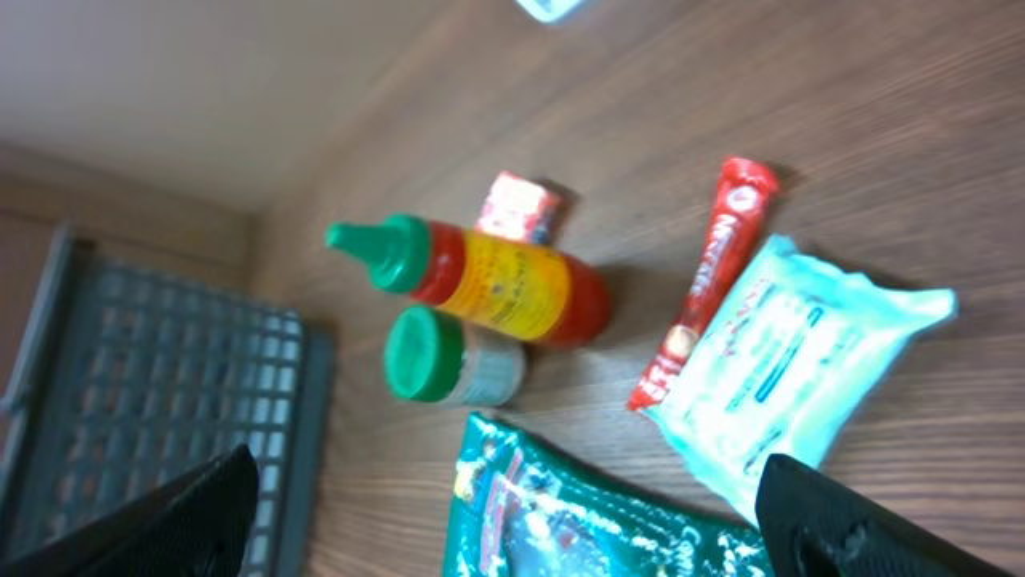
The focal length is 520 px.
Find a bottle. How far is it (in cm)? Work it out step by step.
Position in the image: (514, 287)
Edge pixels: (458, 315), (477, 232)
Span in the image = √((477 − 458)² + (315 − 232)²) = 85 px
Actual span ≈ 4.6 cm
Depth = focal length × actual span / span in the image = 520 × 4.6 / 85 = 28.1 cm
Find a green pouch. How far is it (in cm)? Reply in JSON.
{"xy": [550, 520], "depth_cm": 31.8}
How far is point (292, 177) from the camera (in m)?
0.914
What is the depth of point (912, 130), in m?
0.235
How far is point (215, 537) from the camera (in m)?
0.082
